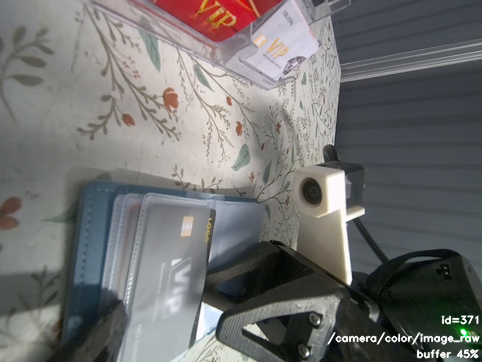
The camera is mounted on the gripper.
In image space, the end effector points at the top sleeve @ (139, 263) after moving up.
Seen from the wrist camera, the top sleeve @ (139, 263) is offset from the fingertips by 4.2 centimeters to the left.
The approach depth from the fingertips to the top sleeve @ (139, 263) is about 1.5 centimeters.
